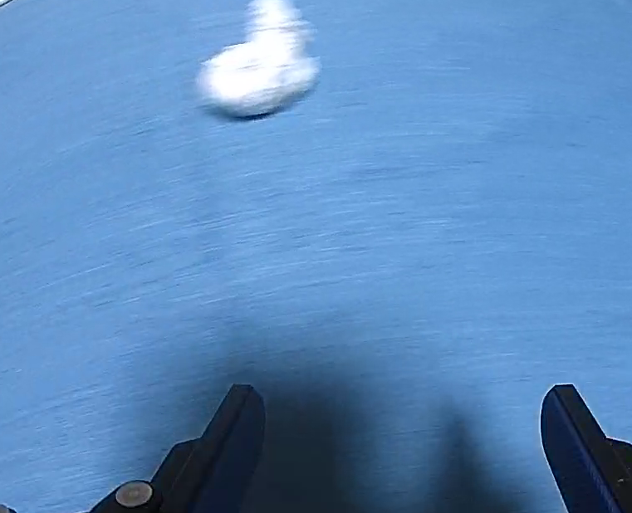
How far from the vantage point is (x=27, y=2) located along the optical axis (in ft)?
1.239

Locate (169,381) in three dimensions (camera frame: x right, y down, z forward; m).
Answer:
(-0.058, 0.048, 0.189)

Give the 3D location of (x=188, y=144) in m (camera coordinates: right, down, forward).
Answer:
(-0.068, -0.058, 0.258)

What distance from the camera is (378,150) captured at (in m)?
0.251

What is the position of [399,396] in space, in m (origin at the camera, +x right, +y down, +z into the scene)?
(0.030, 0.052, 0.183)

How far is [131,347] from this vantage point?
0.647 feet

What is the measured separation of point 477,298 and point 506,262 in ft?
0.079

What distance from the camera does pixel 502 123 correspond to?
0.860 feet

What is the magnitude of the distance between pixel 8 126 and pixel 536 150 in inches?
12.58

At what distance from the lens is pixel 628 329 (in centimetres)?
19.2

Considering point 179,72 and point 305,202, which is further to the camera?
point 179,72

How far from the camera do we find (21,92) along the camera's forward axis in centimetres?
29.8

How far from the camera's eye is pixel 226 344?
19.7 centimetres

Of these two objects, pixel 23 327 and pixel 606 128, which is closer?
pixel 23 327

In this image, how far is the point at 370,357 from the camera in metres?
0.192

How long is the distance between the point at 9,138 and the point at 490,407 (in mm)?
304

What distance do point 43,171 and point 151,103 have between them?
0.074 m

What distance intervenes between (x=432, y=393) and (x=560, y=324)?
6.5 cm

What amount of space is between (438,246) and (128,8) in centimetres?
30.7

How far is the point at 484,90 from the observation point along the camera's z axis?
0.279 meters

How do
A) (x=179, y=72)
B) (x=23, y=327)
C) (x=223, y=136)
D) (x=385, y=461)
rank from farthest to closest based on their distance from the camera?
(x=179, y=72) > (x=223, y=136) > (x=23, y=327) > (x=385, y=461)

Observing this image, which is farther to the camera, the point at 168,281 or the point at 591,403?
the point at 168,281

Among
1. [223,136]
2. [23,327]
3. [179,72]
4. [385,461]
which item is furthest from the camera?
[179,72]
